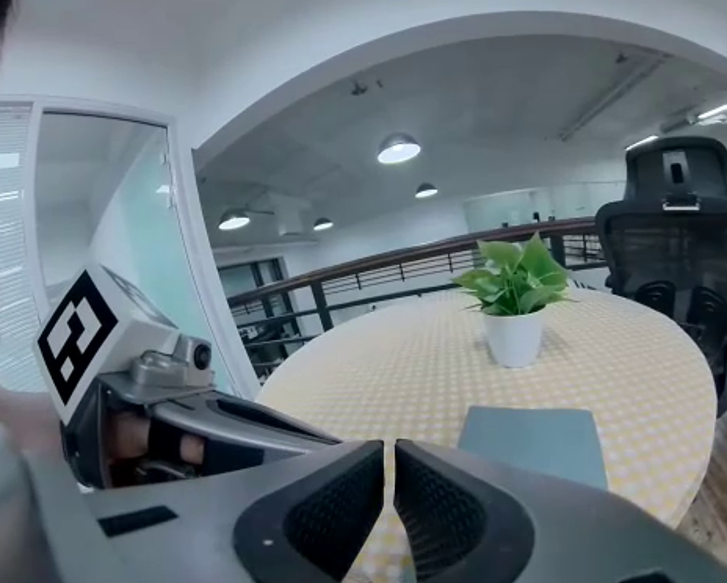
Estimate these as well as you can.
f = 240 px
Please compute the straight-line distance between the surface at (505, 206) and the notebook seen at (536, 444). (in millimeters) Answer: ~6821 millimeters
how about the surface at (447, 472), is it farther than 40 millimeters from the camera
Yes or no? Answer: Yes
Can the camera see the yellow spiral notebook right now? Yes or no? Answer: No
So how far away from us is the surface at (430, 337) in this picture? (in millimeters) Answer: ~554 millimeters
